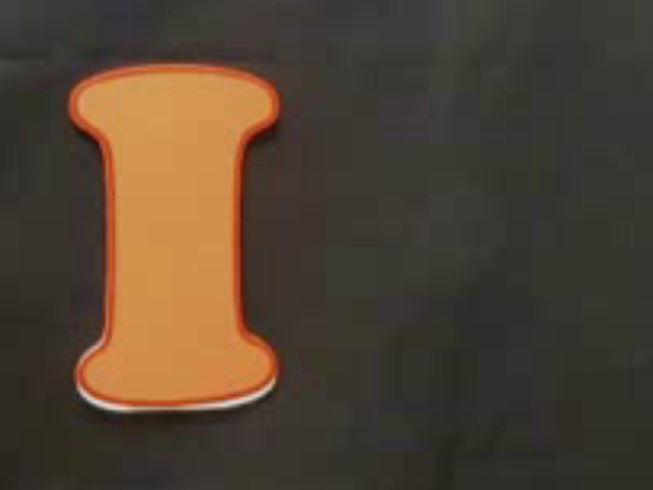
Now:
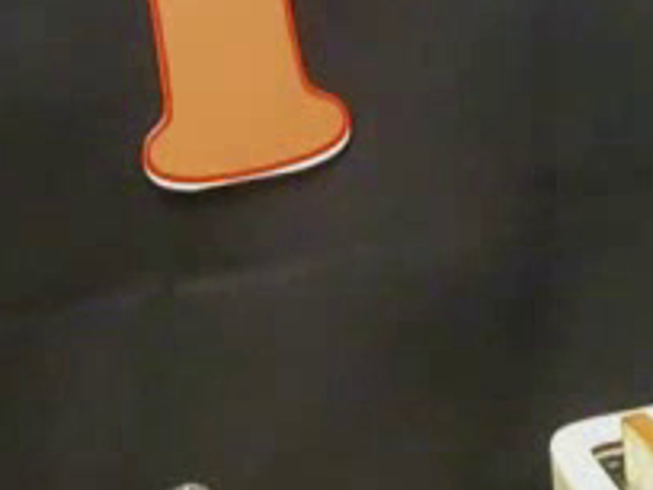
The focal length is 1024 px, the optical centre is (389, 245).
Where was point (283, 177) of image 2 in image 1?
[204, 412]
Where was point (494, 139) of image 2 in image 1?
[407, 394]
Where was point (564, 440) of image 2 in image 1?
out of view
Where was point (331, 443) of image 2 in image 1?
out of view
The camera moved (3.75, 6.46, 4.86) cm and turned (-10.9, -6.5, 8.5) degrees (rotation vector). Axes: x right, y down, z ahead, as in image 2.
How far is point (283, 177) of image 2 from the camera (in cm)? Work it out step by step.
Match in image 1: (204, 412)
Lens distortion: too large to triangulate
Depth: about 79.1 cm
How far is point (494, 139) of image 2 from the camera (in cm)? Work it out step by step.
Match in image 1: (407, 394)
Lens distortion: too large to triangulate
Depth: about 81.2 cm
